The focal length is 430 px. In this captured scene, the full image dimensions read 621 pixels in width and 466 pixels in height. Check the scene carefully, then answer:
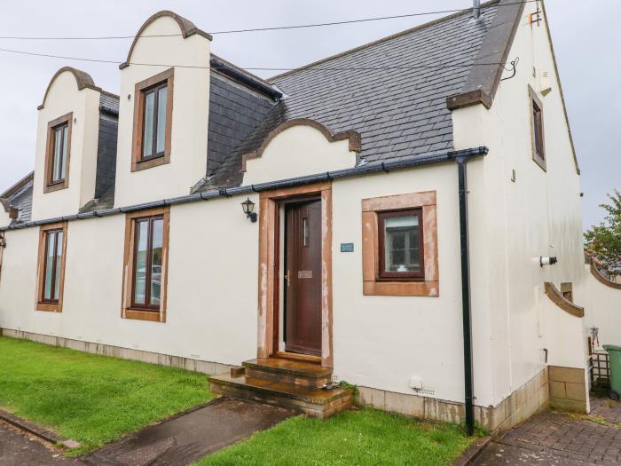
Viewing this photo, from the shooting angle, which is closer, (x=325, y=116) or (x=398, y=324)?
(x=398, y=324)

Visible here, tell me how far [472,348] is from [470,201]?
1761mm

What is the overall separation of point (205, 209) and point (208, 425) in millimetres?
4066

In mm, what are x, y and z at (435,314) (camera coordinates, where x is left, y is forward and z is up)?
(-1556, 5344, -1019)

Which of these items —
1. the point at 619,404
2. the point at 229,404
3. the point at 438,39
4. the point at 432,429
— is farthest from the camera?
the point at 438,39

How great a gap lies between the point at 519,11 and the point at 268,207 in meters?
5.23

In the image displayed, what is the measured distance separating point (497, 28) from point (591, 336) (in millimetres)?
7248

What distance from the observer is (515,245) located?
6074 millimetres

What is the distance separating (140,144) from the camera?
395 inches

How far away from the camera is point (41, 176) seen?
12.6m

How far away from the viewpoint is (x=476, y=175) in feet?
17.1

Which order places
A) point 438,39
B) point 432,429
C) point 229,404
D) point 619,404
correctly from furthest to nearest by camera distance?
point 438,39
point 619,404
point 229,404
point 432,429

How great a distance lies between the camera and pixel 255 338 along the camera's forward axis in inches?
278

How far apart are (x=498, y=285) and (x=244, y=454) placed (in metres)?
3.50

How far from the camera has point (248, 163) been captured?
7539mm

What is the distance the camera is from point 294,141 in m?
6.91

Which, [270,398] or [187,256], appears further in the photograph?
[187,256]

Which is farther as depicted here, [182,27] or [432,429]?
[182,27]

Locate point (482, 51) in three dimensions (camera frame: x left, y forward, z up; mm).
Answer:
(-2556, 6375, 2708)

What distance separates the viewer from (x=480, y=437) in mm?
4852

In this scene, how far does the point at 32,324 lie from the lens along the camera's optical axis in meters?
11.9

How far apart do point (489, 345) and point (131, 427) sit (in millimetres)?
4358

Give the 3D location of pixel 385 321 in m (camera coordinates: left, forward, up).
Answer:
(-1.00, 5.74, -1.19)
